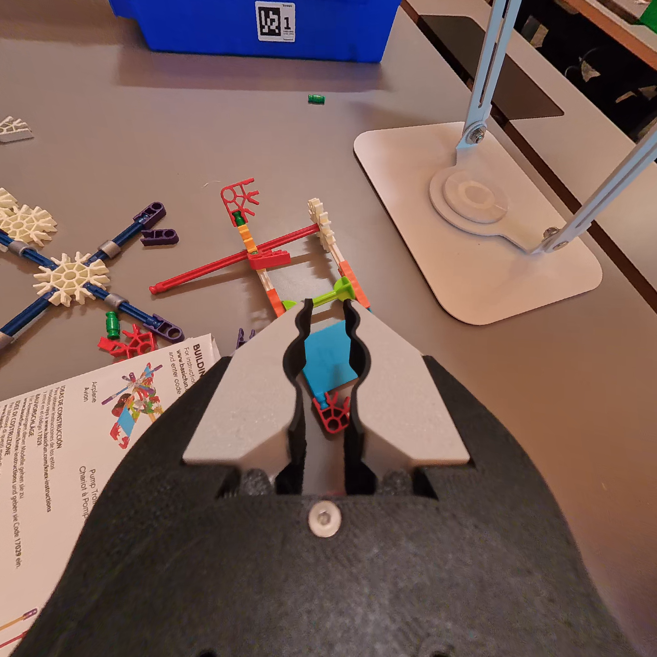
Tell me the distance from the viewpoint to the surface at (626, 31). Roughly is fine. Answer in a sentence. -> Relative to the camera, the surface at (626, 31) sits at a depth of 1.05m.
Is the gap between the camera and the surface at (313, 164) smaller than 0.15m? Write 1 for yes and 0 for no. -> 0
